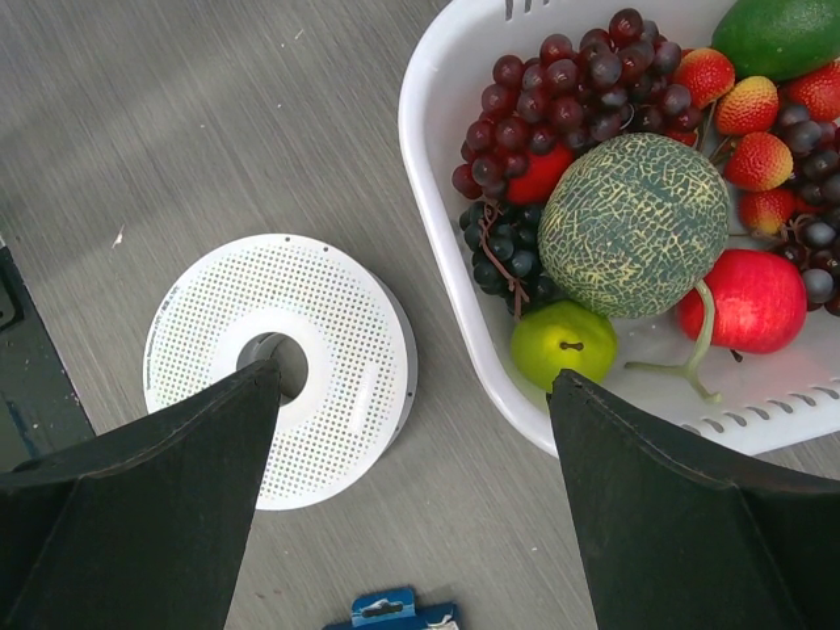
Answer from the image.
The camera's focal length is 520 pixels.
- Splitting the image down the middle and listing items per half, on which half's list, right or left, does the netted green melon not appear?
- left
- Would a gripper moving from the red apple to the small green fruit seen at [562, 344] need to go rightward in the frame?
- no
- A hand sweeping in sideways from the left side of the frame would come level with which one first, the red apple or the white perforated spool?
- the white perforated spool
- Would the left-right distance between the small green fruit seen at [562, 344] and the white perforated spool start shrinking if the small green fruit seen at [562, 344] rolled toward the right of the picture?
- no
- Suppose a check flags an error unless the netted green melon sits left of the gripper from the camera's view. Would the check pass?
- no
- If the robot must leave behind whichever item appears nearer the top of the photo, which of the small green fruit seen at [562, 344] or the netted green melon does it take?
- the small green fruit
